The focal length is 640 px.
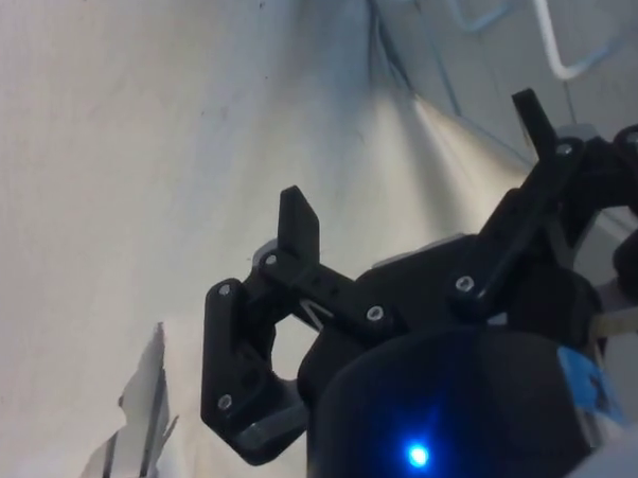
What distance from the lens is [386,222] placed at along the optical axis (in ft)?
2.134

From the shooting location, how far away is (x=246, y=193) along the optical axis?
57.8cm

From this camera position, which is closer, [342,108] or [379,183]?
[342,108]

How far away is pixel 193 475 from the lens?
0.718 metres

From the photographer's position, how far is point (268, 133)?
55.3 cm

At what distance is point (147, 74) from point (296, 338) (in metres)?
0.325

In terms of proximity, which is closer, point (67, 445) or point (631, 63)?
point (631, 63)

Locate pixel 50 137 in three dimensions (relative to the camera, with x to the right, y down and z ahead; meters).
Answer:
(-0.203, -0.077, 0.493)

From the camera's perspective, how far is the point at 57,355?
23.55 inches

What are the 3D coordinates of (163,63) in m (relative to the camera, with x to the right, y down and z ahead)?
(-0.118, -0.133, 0.494)

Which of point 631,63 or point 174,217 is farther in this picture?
point 174,217

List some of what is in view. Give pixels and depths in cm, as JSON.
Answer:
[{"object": "cloth", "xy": [140, 152], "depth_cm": 52.4}]

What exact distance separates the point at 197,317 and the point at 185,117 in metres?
0.208

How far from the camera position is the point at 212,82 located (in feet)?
1.683

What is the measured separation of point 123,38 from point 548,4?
1.007 ft

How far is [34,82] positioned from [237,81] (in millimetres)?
149

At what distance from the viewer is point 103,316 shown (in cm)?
59.3

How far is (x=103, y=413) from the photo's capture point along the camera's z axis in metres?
0.652
